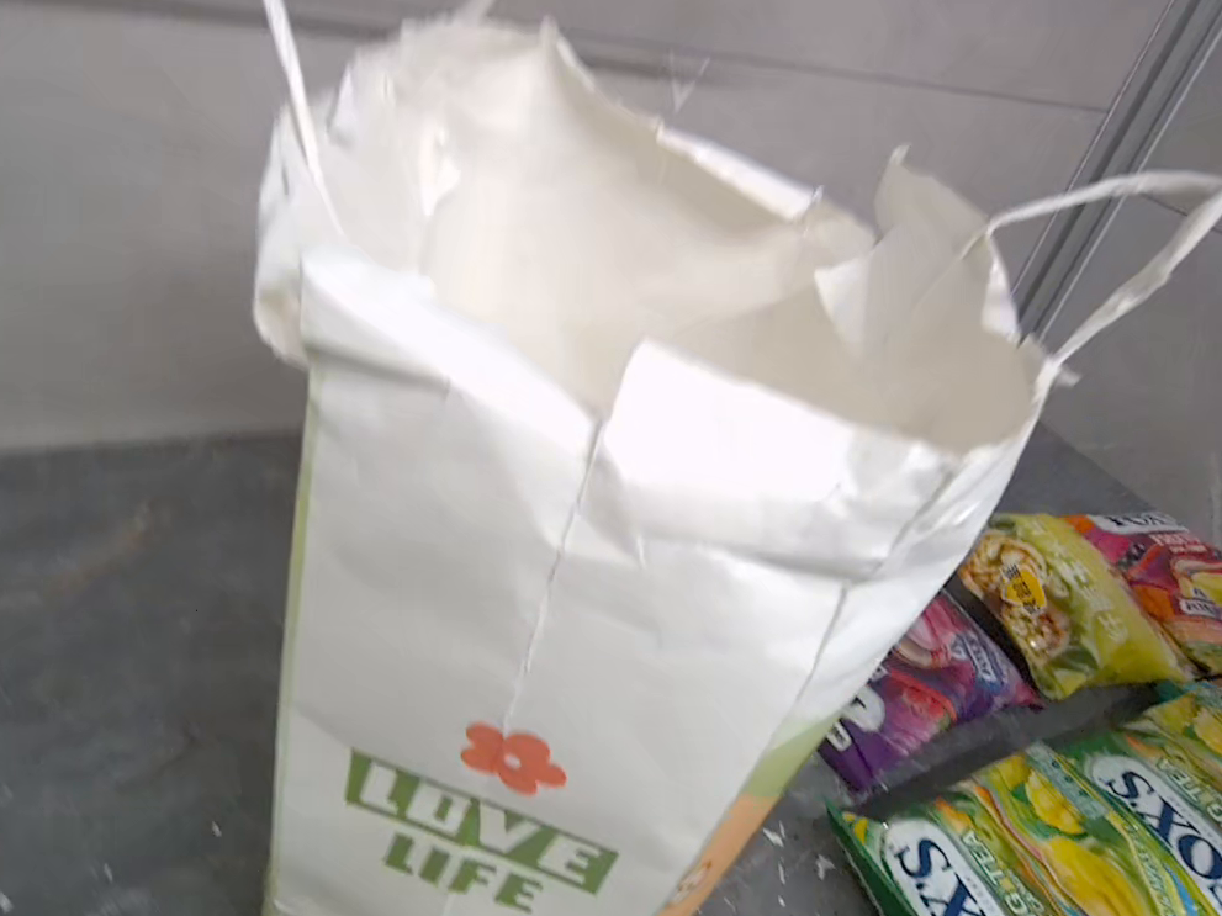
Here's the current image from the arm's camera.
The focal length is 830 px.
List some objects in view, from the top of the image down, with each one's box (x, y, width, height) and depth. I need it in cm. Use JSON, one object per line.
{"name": "green yellow snack packet", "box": [958, 514, 236, 185], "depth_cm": 47.9}
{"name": "purple snack packet", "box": [819, 593, 222, 200], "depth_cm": 44.5}

